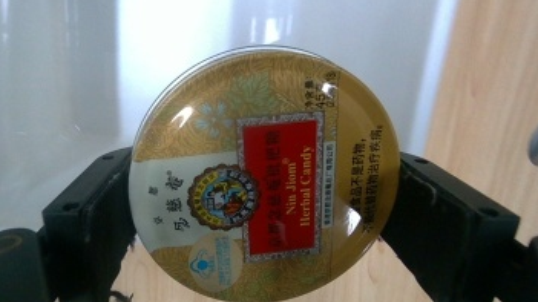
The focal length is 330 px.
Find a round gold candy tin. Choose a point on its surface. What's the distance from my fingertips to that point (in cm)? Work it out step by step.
Where the fingertips would meet: at (251, 172), depth ~ 11.2 cm
Round gold candy tin: at (264, 167), depth ~ 7.9 cm
Forward = object depth - fingertip depth = 7.9 - 11.2 = -3.3 cm
Right of the fingertips ~ 0.1 cm
Down from the fingertips ~ -0.3 cm
Distance = sqrt(forward**2 + right**2 + down**2) = sqrt((-3.3)**2 + 0.1**2 + (-0.3)**2) = 3.3 cm
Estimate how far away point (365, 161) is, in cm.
8.3
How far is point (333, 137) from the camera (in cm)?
7.9
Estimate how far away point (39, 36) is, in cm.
21.0
